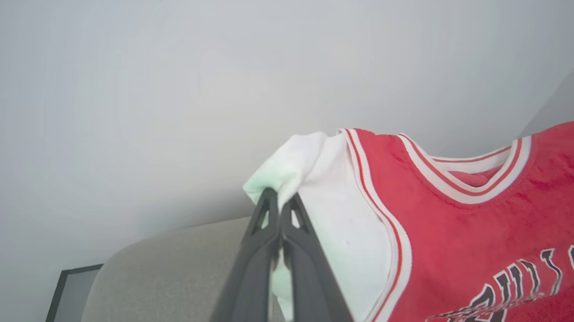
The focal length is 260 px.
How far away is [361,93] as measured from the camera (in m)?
0.438

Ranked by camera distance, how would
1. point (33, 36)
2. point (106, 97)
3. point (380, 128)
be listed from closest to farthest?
point (33, 36) < point (106, 97) < point (380, 128)

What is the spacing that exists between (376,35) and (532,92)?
36.5 centimetres

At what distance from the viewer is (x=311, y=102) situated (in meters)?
0.438

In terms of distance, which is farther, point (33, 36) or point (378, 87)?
point (378, 87)

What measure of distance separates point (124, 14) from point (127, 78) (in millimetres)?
91

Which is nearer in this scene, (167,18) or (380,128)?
(167,18)

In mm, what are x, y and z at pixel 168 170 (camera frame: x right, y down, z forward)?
(-234, 19, 509)

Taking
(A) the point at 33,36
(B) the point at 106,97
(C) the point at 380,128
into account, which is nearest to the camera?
(A) the point at 33,36

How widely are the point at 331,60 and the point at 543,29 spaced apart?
343 mm

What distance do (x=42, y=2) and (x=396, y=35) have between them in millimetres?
456

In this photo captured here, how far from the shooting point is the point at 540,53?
41.9cm

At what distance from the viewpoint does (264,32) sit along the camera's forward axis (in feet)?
1.129

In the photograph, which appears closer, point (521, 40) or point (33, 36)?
point (33, 36)

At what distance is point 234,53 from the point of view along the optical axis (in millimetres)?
360

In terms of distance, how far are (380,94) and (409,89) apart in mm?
50

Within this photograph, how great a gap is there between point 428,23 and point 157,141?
47.3cm

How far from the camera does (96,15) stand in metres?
0.301

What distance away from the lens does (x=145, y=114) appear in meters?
0.415

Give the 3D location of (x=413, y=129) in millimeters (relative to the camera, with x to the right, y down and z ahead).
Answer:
(253, -63, 519)

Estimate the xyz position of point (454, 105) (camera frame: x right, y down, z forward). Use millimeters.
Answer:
(315, -105, 484)

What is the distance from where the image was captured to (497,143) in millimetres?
589

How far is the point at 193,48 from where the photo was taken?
1.138 ft
